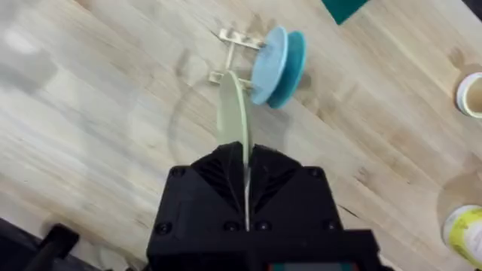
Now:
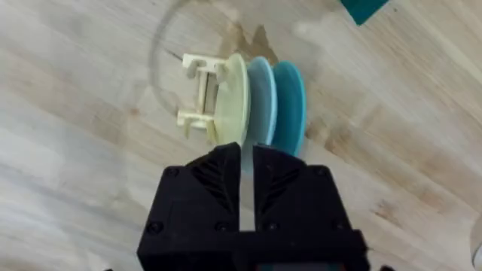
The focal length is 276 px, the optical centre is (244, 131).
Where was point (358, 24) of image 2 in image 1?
[338, 24]
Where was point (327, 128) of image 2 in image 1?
[318, 98]
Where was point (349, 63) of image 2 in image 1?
[332, 51]
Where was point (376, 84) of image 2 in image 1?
[352, 68]
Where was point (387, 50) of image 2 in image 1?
[358, 44]
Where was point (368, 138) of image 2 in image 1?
[349, 110]
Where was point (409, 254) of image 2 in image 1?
[388, 223]
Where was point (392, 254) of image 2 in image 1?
[374, 223]
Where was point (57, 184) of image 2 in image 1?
[109, 128]
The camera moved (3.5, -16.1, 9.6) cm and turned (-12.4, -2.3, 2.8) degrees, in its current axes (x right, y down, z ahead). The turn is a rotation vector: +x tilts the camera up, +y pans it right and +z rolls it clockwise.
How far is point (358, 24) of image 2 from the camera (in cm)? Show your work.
In image 1: (338, 24)
Lens distortion: small
Corrected for the turn = (338, 24) rotated by (12.4, 2.3, -2.8) degrees = (355, -60)
Shift in y = -60 - 24 = -84 px
Pixels from centre = -60 - 131 = -191 px
Depth = (focal length * move down - pixels from centre * move ahead) / shift = (276 * (-16.1) - (-191) * 9.6) / (-84) = (-4443.6 - (-1833.6)) / (-84) = -2610 / (-84) = 31.1 cm
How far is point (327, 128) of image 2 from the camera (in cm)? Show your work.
In image 1: (318, 98)
Lens distortion: small
Corrected for the turn = (318, 98) rotated by (12.4, 2.3, -2.8) degrees = (331, 30)
Shift in y = 30 - 128 = -98 px
Pixels from centre = 30 - 131 = -101 px
Depth = (focal length * move down - pixels from centre * move ahead) / shift = (276 * (-16.1) - (-101) * 9.6) / (-98) = (-4443.6 - (-969.6)) / (-98) = -3474 / (-98) = 35.4 cm
